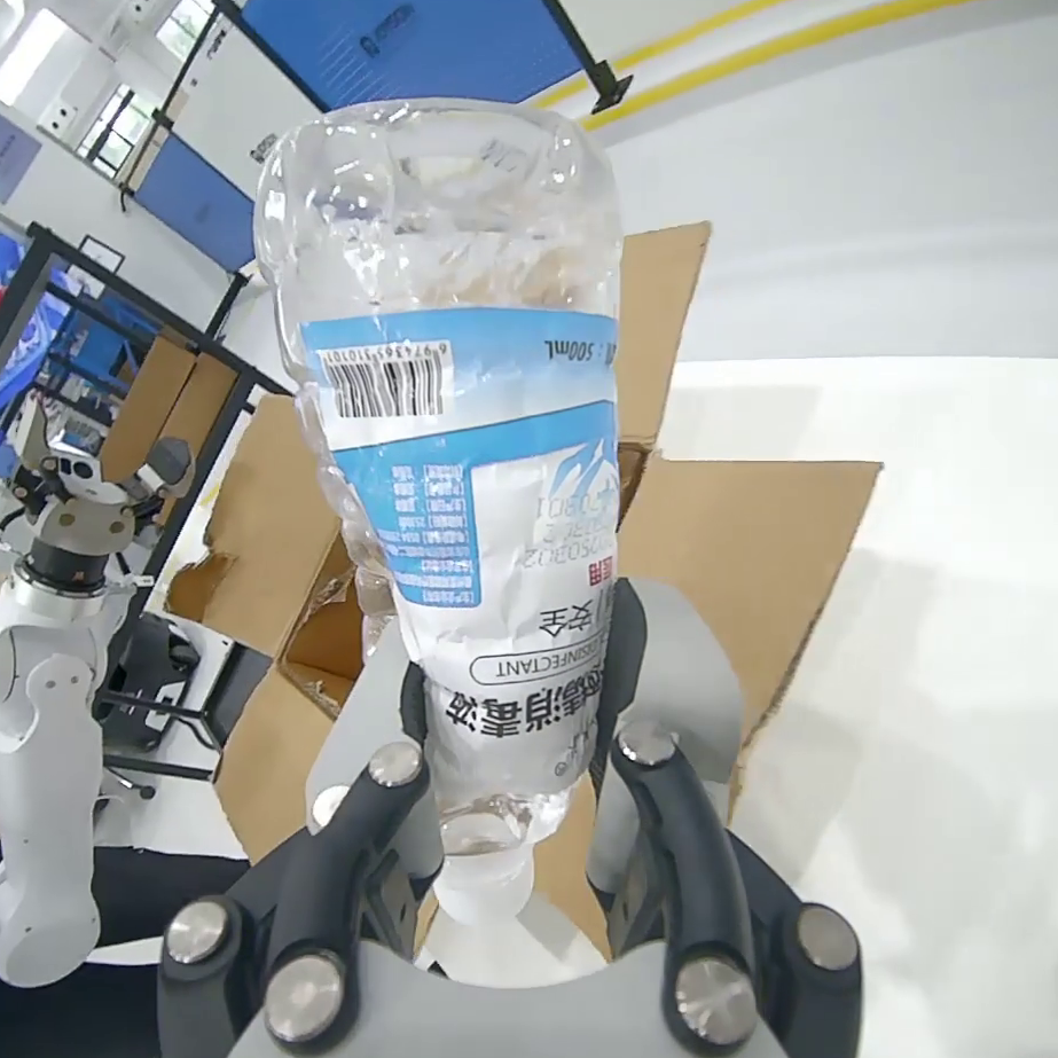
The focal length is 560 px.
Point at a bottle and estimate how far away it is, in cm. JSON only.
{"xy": [460, 426], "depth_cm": 8.0}
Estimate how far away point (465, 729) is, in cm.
10.6
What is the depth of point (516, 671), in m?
0.100
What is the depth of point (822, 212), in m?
1.282
